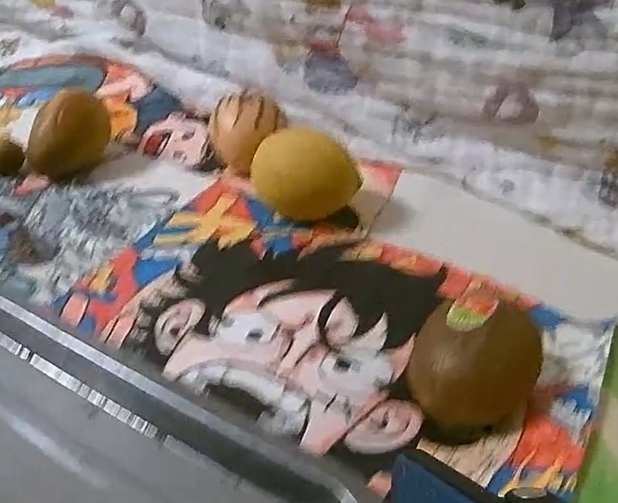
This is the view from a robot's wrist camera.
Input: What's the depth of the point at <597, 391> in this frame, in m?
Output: The camera is 0.268 meters from the point at <597, 391>.
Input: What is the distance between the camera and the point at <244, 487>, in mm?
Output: 235 millimeters or so.
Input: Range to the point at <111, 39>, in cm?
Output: Estimated at 52.8 centimeters.
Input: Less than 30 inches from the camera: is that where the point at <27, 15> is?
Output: yes
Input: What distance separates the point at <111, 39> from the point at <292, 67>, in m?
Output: About 0.188 meters.
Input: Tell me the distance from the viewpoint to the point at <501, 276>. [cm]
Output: Around 36.0 centimeters.
